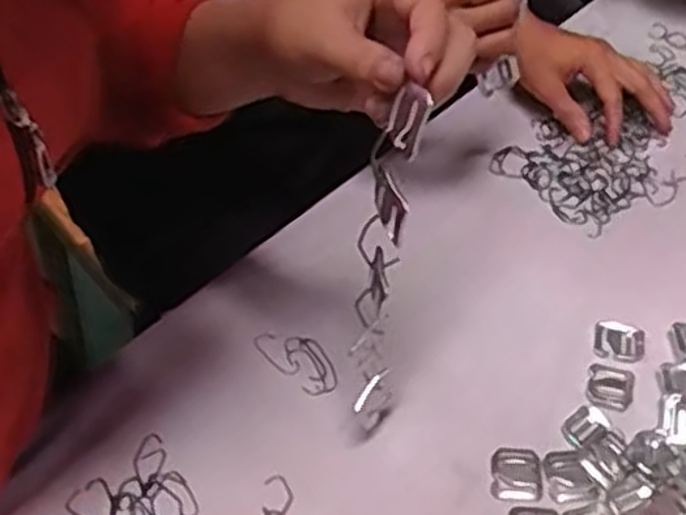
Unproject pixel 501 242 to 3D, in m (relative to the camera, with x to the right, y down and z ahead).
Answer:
(0.125, -0.012, 0.683)

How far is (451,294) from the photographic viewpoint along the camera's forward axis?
64.5cm

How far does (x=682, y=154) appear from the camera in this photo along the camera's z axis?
0.764m

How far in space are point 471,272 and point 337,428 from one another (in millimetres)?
176

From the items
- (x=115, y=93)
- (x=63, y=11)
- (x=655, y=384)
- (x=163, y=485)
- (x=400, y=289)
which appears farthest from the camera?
(x=400, y=289)

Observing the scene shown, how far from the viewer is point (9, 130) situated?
0.337 meters

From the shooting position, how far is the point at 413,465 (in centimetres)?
53.5

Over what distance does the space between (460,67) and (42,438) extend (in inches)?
13.48

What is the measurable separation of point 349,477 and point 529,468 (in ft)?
0.363

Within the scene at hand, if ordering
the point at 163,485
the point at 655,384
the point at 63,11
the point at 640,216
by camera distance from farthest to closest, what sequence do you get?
the point at 640,216, the point at 655,384, the point at 163,485, the point at 63,11

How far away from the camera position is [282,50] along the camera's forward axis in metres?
0.419

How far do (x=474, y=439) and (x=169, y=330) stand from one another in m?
0.214

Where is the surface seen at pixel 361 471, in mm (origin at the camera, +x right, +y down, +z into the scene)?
(12, 130, 535)

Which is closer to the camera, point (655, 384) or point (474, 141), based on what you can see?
point (655, 384)

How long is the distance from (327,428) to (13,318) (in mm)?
195

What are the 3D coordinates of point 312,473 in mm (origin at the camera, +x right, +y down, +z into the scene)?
(-17, 130, 531)

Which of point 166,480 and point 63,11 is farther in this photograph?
point 166,480

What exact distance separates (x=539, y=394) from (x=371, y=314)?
165 mm

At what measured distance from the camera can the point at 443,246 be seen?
26.55 inches

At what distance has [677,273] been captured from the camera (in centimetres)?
65.5

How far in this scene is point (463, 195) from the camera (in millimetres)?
719

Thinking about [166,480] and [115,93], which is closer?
[115,93]

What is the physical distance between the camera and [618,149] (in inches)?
30.14
